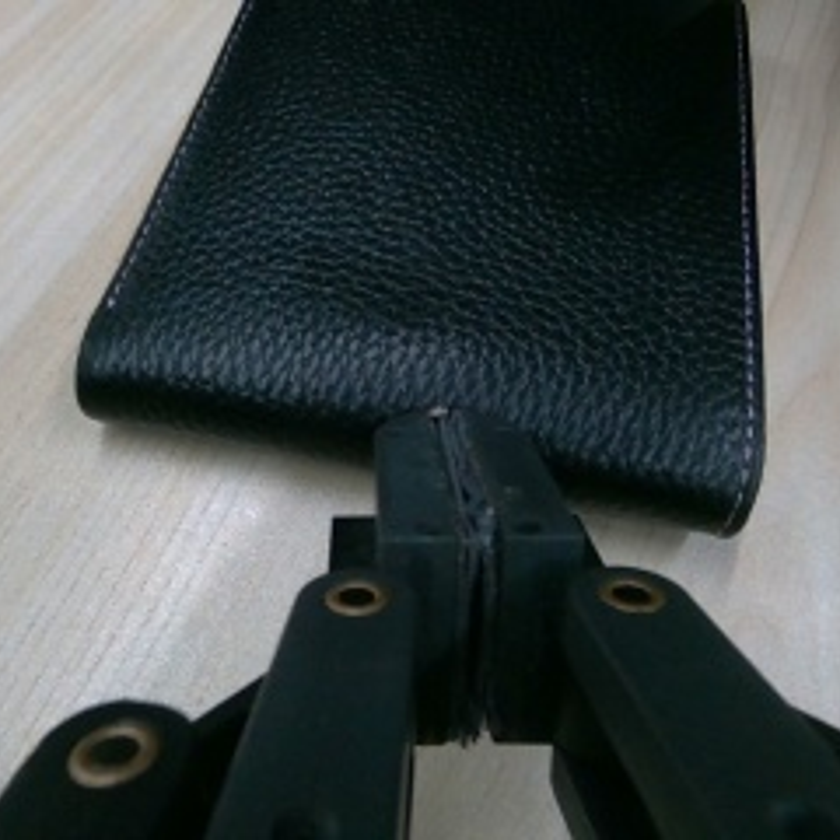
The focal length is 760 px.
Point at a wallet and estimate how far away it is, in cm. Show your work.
Position in the image: (449, 225)
Opposite edges: (168, 164), (757, 273)
Span in pixels = √((757 − 168)² + (273 − 164)²) = 599 px
Physical span ≈ 9.7 cm
Distance from the camera = focal length × physical span ÷ span in pixels = 760 × 9.7 ÷ 599 = 12.3 cm
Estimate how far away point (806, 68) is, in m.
0.153
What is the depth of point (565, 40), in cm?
14.0
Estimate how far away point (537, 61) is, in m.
0.137
